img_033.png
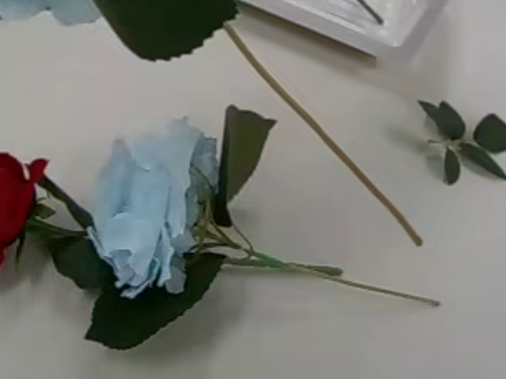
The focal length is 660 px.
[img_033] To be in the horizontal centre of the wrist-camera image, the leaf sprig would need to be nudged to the left.
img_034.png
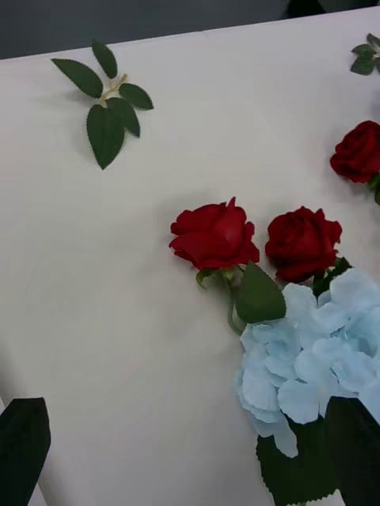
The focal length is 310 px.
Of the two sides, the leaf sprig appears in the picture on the left.
